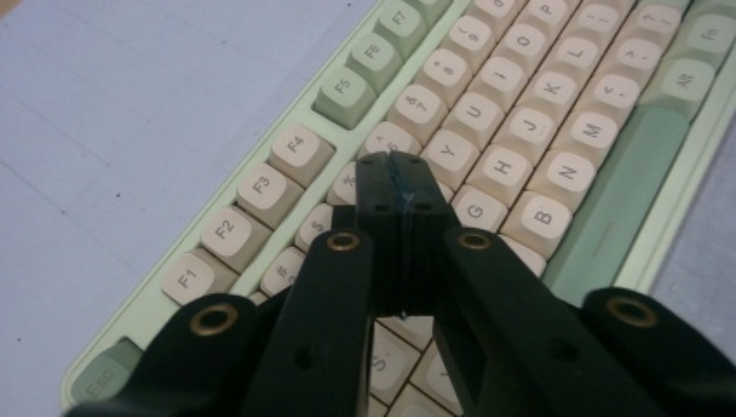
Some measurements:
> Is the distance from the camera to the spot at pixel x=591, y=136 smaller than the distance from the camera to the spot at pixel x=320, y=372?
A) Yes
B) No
B
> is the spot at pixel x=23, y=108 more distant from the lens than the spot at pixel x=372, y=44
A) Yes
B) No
A
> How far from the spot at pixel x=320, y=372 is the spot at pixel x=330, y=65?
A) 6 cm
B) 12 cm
B
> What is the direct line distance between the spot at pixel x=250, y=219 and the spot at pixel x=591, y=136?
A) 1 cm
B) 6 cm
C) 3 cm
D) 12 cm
D
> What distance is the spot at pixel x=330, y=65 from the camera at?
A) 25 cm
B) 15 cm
B
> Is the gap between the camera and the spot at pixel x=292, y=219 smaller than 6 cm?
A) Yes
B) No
B
